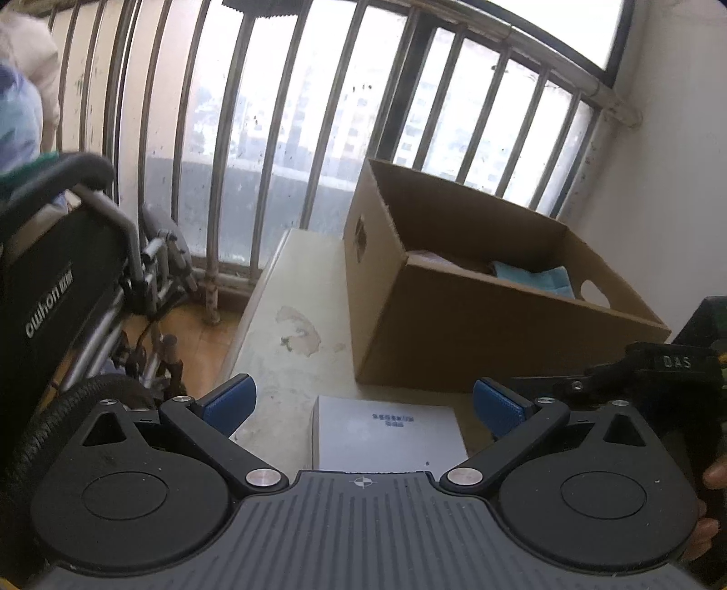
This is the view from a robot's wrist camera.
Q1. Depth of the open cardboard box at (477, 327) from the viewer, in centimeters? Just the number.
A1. 23.4

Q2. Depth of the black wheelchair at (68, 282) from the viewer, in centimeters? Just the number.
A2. 24.6

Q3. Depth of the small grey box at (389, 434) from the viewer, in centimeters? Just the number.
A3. 17.3

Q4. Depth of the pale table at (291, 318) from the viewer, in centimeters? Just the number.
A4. 28.6

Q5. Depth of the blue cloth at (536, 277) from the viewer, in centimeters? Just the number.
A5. 49.0

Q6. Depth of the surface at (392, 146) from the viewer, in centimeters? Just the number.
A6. 77.4

